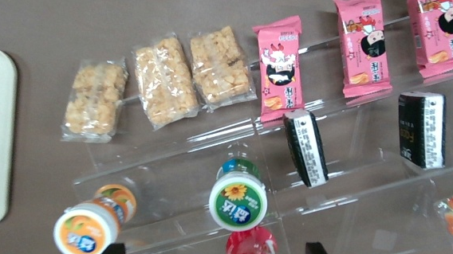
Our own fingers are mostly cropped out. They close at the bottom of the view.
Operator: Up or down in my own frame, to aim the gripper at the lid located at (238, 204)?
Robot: down
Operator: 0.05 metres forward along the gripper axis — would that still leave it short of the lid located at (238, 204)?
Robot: yes
